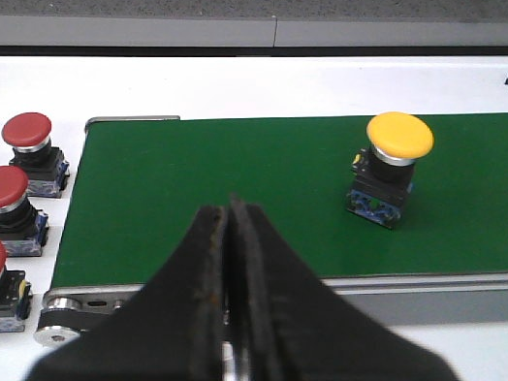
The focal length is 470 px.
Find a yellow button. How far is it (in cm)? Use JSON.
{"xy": [400, 134], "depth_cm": 29.7}
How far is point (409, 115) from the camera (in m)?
0.309
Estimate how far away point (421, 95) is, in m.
0.539
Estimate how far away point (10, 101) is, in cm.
52.1
